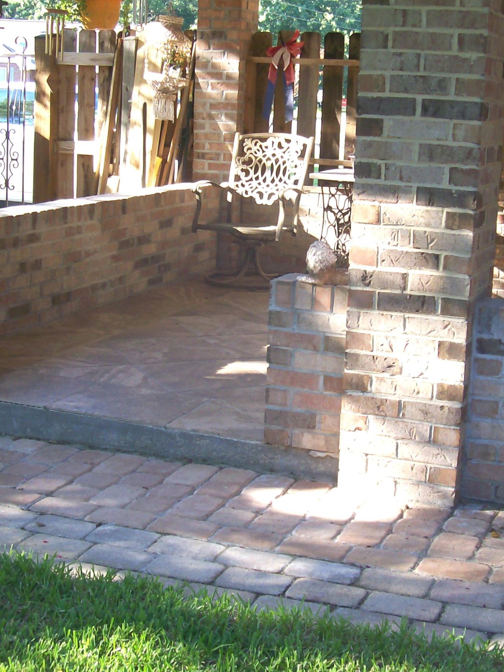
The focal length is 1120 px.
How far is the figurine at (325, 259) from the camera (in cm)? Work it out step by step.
Endpoints: (315, 240), (331, 283)
Real span ≈ 15.3 cm
Apparent span = sqrt((331 - 315)^2 + (283 - 240)^2) = 46 px
Depth = focal length * real span / apparent span = 1120 * 15.3 / 46 = 372.5 cm
